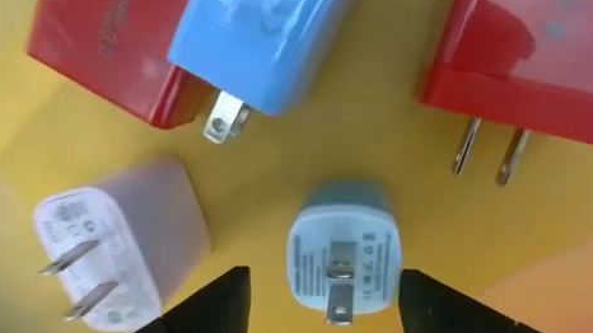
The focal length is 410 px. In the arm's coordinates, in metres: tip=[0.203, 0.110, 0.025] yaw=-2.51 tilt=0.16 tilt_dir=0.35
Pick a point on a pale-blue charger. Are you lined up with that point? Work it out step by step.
Pale-blue charger: at (345, 251)
Where the gripper would land: (323, 284)
Offset right in the image ≈ 0.006 m
Offset up in the image ≈ 0.009 m
Image right, in the arm's axes = (cos(yaw), sin(yaw)) = (cos(-2.51), sin(-2.51)) = (-0.807, -0.590)
Image up, in the arm's axes = (-sin(yaw), cos(yaw)) = (0.590, -0.807)
Move = offset right × image right + offset up × image up = 0.006 × (-0.807, -0.590) + 0.009 × (0.590, -0.807) = (0.000, -0.011) m
Goal = tip + move = (0.203, 0.110) + (0.000, -0.011) = (0.203, 0.099) m
Distance to move = √(0.000² + (-0.011)²) = 0.011 m
Lined up (within 0.02 m)? 0.011 < 0.02, so yes
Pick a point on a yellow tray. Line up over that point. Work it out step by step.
Yellow tray: at (255, 198)
Where the gripper would land: (323, 284)
Offset right in the image ≈ -0.027 m
Offset up in the image ≈ 0.012 m
Image right, in the arm's axes = (cos(yaw), sin(yaw)) = (cos(-2.51), sin(-2.51)) = (-0.807, -0.590)
Image up, in the arm's axes = (-sin(yaw), cos(yaw)) = (0.590, -0.807)
Move = offset right × image right + offset up × image up = -0.027 × (-0.807, -0.590) + 0.012 × (0.590, -0.807) = (0.029, 0.006) m
Goal = tip + move = (0.203, 0.110) + (0.029, 0.006) = (0.232, 0.116) m
Distance to move = √(0.029² + 0.006²) = 0.030 m
Already lined up (within 0.02 m)? 0.030 ≥ 0.02, so no
